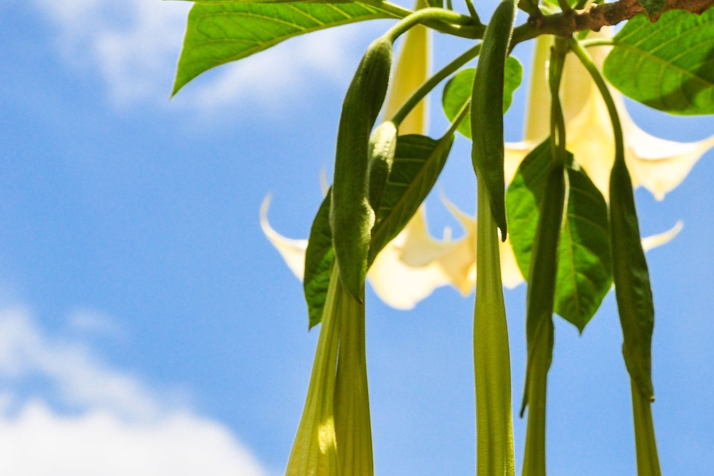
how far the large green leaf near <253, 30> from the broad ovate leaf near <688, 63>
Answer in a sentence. Going straight from the large green leaf near <253, 30> to the broad ovate leaf near <688, 63> covers 0.178m.
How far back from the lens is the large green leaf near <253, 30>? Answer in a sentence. Relative to the camera, the large green leaf near <253, 30> sits at a depth of 0.673m.
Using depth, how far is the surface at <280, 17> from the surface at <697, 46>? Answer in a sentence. The straight-line distance between the surface at <280, 17> and the surface at <697, 46> is 0.171m.
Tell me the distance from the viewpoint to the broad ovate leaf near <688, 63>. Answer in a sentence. In camera coordinates, the broad ovate leaf near <688, 63> has a depth of 0.694m.
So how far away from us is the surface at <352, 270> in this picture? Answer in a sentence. From where the picture was taken, the surface at <352, 270> is about 0.556m away.
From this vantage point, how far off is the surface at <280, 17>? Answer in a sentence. The camera sees the surface at <280, 17> at a depth of 0.664m.
